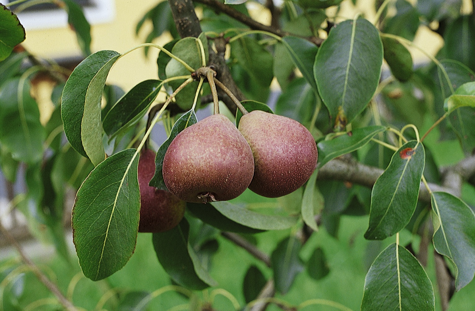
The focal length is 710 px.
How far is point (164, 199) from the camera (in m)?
0.543
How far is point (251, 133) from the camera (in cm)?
50.0
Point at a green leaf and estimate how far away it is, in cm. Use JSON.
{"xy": [107, 215], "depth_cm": 50.1}
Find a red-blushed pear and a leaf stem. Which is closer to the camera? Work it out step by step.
Red-blushed pear: at (208, 161), depth ~ 45.9 cm
Leaf stem: at (162, 50), depth ~ 53.4 cm
Compare the depths: 45.9 < 53.4
Closer to the camera: red-blushed pear
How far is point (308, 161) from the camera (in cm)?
49.9
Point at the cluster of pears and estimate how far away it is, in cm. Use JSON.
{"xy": [239, 157], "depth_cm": 46.2}
